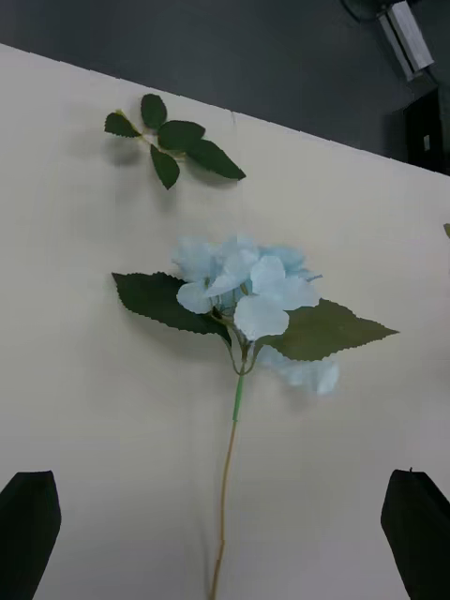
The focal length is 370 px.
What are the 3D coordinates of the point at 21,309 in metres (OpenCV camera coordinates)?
(-0.151, 0.007, 0.273)

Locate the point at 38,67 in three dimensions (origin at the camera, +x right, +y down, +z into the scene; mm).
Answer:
(-156, -198, 308)

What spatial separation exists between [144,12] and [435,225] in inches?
50.94

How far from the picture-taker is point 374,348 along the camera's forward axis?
46.3cm

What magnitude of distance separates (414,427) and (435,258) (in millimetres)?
260

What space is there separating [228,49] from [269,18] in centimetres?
33.1

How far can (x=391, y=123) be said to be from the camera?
1933 millimetres

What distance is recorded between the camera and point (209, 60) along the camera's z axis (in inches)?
54.74

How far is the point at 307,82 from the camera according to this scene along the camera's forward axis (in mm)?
1647

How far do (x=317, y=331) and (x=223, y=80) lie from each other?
1.41 m

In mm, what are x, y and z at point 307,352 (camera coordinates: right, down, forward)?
(75, 46, 324)

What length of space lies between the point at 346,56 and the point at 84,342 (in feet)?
6.92

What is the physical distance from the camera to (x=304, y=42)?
1678 millimetres

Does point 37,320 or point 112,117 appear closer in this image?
point 37,320

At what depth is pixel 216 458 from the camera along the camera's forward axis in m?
0.33

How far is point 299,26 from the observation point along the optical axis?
66.15 inches

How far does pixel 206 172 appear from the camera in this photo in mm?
376

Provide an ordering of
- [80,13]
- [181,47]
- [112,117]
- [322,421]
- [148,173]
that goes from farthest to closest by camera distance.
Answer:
[181,47]
[80,13]
[322,421]
[148,173]
[112,117]

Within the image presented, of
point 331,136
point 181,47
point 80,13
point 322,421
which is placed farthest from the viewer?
point 331,136

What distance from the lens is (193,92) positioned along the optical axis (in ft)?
4.36

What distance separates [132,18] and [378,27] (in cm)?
147.8

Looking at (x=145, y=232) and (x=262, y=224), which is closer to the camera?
(x=145, y=232)

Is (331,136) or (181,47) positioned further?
(331,136)
